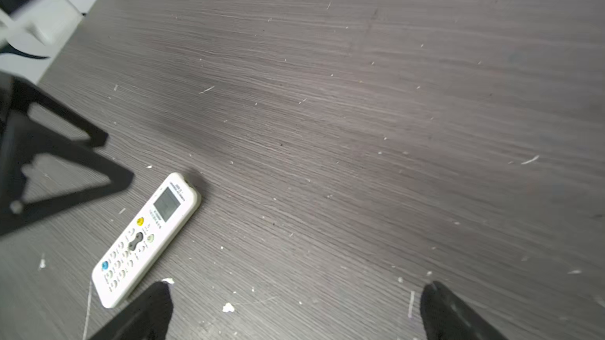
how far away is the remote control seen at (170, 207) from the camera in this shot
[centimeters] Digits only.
27.2
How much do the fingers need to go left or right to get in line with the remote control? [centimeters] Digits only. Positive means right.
-12.9
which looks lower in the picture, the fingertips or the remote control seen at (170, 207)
the fingertips
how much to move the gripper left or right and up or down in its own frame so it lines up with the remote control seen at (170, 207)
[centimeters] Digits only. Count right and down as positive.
(-12.9, 8.9)
